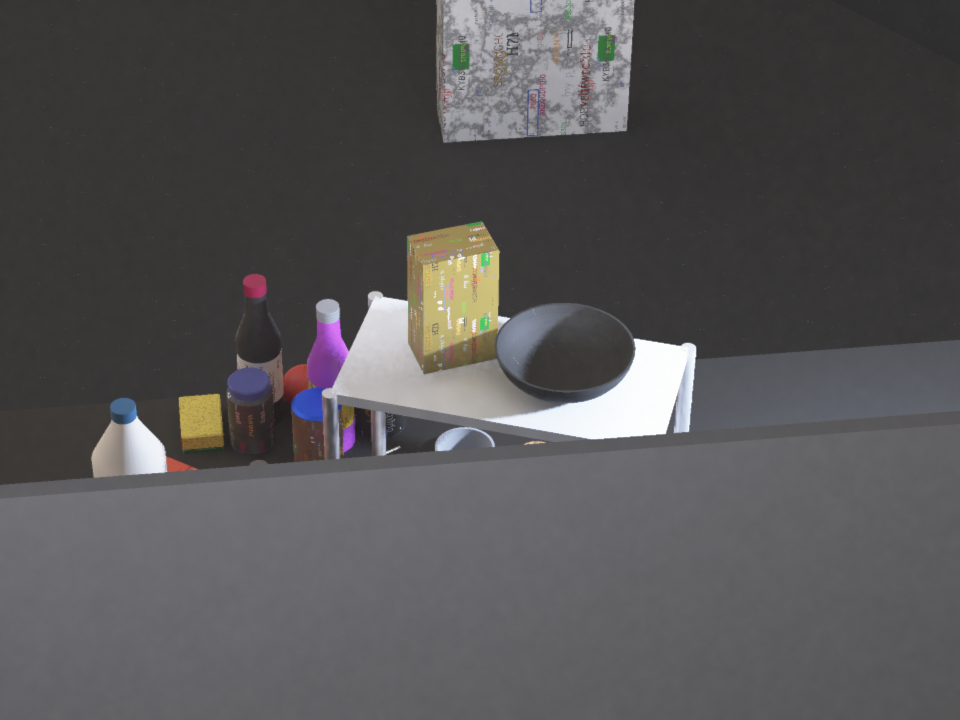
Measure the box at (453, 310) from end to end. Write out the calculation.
Real size: about 17.6 cm
Edge pixels: (452, 227), (454, 367)
Apparent size = sqrt((454 - 452)^2 + (367 - 227)^2) = 140 px
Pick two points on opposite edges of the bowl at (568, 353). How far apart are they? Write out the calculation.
Real size: about 16.7 cm
Edge pixels: (495, 353), (634, 353)
Apparent size = 634 - 495 = 139 px
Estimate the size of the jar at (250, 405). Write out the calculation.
Real size: about 12.0 cm
Edge pixels: (248, 367), (253, 454)
Apparent size = sqrt((253 - 248)^2 + (454 - 367)^2) = 87 px
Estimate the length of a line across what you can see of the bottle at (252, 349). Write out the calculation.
Real size: about 5.9 cm
Edge pixels: (236, 351), (280, 348)
Apparent size = sqrt((280 - 236)^2 + (351 - 348)^2) = 44 px
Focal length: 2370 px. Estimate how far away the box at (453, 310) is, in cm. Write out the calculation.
Distance = focal length * real size / apparent size = 2370 * 17.6 / 140 = 297.9 cm
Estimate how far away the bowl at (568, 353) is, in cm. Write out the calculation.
Distance = focal length * real size / apparent size = 2370 * 16.7 / 139 = 284.7 cm
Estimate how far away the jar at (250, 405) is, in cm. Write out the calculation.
Distance = focal length * real size / apparent size = 2370 * 12.0 / 87 = 326.9 cm
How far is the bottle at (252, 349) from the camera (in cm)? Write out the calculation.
Distance = focal length * real size / apparent size = 2370 * 5.9 / 44 = 317.8 cm
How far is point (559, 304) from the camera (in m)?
2.887
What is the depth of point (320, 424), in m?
3.071
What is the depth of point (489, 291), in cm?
281.1
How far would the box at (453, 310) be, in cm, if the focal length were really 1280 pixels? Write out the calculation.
Distance = focal length * real size / apparent size = 1280 * 17.6 / 140 = 160.9 cm
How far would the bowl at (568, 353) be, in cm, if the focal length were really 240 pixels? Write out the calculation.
Distance = focal length * real size / apparent size = 240 * 16.7 / 139 = 28.8 cm
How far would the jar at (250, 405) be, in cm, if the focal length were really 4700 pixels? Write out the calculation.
Distance = focal length * real size / apparent size = 4700 * 12.0 / 87 = 648.3 cm
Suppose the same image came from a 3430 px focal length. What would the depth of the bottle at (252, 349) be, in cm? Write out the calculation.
Distance = focal length * real size / apparent size = 3430 * 5.9 / 44 = 459.9 cm
